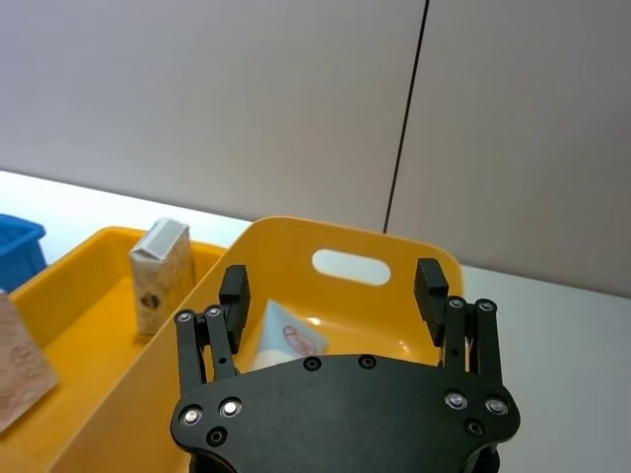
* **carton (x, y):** (157, 272)
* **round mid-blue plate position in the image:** Round mid-blue plate not visible
